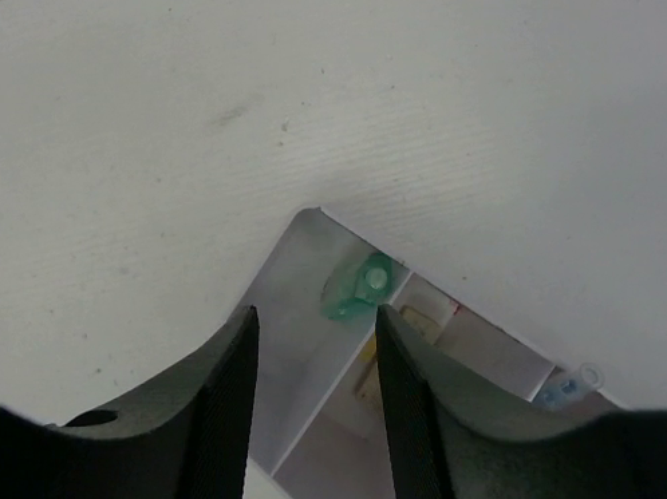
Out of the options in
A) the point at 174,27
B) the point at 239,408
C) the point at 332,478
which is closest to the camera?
the point at 239,408

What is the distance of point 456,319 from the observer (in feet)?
0.919

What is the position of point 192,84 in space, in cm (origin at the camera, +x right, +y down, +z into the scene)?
(-7.4, -8.6, 27.2)

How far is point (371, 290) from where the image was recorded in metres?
0.198

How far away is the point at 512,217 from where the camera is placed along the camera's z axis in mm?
281

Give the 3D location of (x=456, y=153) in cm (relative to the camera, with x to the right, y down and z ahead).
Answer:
(6.4, -5.1, 27.8)

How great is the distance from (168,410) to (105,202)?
224 mm

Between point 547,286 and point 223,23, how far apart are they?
0.724 feet

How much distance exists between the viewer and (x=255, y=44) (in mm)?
272

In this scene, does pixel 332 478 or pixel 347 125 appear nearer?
pixel 332 478

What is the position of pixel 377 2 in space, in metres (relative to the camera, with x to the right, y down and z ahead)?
(0.023, -0.129, 0.272)

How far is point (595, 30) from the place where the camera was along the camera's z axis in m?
0.275

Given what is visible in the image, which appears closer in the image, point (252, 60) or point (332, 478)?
point (332, 478)

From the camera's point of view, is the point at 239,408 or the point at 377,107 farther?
the point at 377,107

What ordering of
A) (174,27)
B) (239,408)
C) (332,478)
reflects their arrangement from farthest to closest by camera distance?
1. (174,27)
2. (332,478)
3. (239,408)

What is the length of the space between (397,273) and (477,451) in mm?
138

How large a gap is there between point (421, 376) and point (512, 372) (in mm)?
99

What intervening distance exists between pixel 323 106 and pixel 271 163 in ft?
0.133

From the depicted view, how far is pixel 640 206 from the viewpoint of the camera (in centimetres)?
28.2

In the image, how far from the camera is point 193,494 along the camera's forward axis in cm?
7.5

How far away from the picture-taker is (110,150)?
0.274 metres

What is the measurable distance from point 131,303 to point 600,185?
257 millimetres

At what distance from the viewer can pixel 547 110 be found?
277 millimetres
